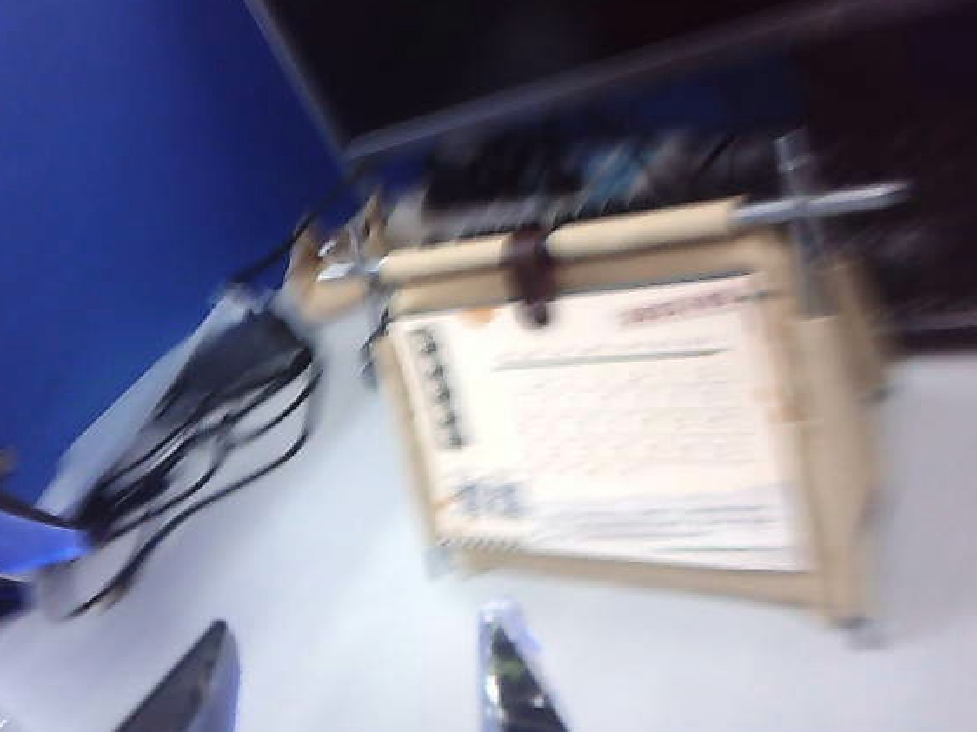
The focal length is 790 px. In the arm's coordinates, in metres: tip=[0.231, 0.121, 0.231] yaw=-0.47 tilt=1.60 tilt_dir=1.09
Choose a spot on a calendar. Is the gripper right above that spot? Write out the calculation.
Calendar: pixel (838, 430)
Where the gripper would land: below the image
Error right in the image ~ 0.092 m
Error up in the image ~ 0.155 m
Image right, in the arm's axes = (cos(yaw), sin(yaw)) = (cos(-0.47), sin(-0.47)) = (0.892, -0.453)
Image up, in the arm's axes = (-sin(yaw), cos(yaw)) = (0.453, 0.892)
Move = error right * image right + error up * image up = 0.092 * (0.892, -0.453) + 0.155 * (0.453, 0.892) = (0.152, 0.097) m
New position = tip + move = (0.231, 0.121) + (0.152, 0.097) = (0.383, 0.218) m
Distance to move = sqrt(0.152**2 + 0.097**2) = 0.180 m
Lined up (within 0.02 m)? 0.180 >= 0.02, so no
